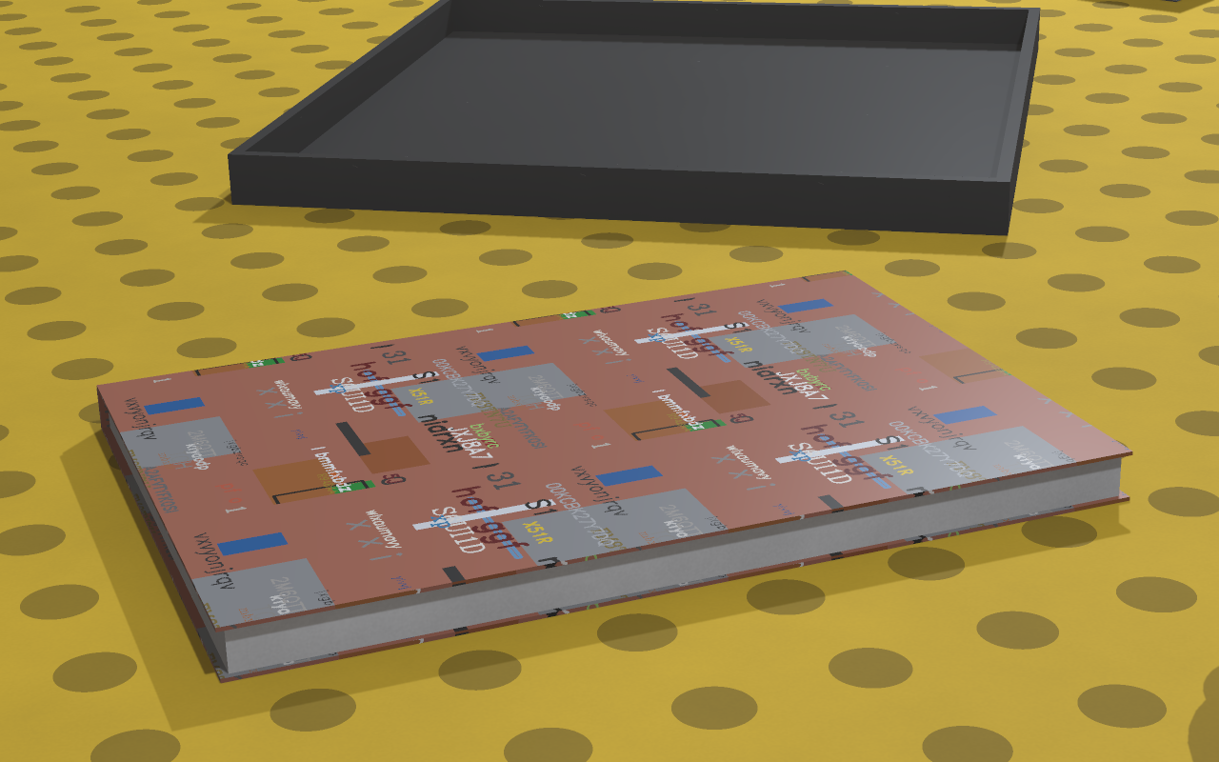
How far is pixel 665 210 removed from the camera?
2.413 ft

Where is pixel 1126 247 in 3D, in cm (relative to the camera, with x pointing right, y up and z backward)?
(16.3, 4.2, -70.0)

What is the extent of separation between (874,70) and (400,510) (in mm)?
473

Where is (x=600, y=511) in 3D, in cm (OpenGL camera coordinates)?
(-0.2, -2.9, -49.4)

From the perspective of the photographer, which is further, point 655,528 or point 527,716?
point 655,528

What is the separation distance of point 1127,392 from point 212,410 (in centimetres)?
23.8

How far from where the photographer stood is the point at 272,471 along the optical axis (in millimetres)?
520

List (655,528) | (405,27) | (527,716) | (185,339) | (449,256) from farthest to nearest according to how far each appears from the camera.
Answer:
(405,27)
(449,256)
(185,339)
(655,528)
(527,716)

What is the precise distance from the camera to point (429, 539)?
19.01 inches

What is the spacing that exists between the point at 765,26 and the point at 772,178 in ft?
0.872

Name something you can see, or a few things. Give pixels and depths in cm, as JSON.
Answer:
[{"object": "tray", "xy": [669, 114], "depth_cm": 85.6}]

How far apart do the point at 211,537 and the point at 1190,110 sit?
501 mm

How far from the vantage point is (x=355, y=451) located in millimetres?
530

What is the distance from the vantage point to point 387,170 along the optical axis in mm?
751

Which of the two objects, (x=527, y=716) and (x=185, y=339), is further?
(x=185, y=339)

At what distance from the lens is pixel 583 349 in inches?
23.25

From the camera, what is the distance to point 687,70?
924mm

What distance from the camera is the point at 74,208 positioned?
2.524 feet
